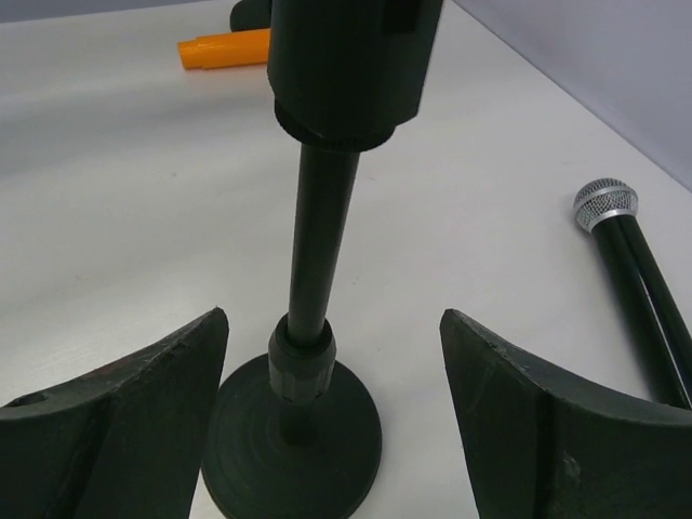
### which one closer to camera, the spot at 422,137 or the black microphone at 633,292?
The black microphone at 633,292 is nearer the lens.

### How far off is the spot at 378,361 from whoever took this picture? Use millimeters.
Looks like 296 millimeters.

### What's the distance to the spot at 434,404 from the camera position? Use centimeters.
Depth: 28.3 centimeters.

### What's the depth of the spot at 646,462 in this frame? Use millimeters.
Estimated at 51 millimeters.

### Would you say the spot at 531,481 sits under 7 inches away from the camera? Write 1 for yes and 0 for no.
1

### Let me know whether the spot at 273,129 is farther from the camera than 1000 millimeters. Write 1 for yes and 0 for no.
0

